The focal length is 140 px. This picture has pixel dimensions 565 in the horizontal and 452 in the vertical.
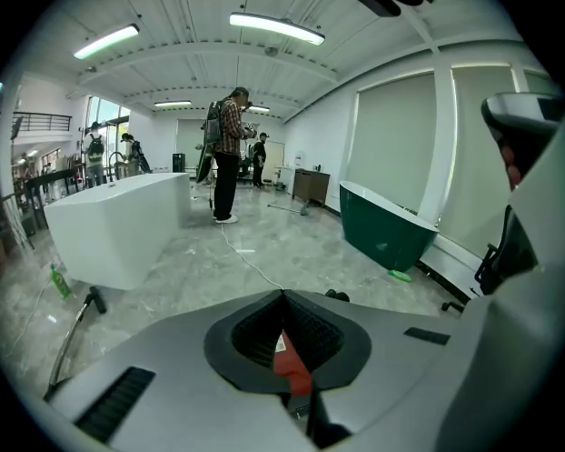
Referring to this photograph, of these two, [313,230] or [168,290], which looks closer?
[168,290]

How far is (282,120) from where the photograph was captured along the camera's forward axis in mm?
4685

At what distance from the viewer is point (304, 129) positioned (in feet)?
11.78

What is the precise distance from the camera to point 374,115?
1696 millimetres

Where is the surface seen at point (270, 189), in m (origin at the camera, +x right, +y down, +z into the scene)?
(-0.400, -1.190, 4.389)

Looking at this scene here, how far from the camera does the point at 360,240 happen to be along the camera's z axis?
4.619ft

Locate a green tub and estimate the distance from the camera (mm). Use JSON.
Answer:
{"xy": [390, 234], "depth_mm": 1075}

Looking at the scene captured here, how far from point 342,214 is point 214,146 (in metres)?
1.63

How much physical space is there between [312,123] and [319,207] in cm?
242.2

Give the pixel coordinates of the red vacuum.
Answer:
[291,366]

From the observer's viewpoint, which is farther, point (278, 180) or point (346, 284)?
point (278, 180)

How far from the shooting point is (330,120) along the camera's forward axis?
2574 millimetres

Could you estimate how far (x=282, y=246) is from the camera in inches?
52.19

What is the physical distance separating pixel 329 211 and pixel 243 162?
3.38 metres

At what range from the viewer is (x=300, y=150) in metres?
3.91

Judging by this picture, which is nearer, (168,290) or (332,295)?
(332,295)

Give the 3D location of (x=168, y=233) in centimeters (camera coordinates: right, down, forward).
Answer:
(-104.9, 6.9, 105.1)

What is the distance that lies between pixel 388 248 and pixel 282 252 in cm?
101.1

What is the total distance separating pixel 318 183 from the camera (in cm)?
274.2
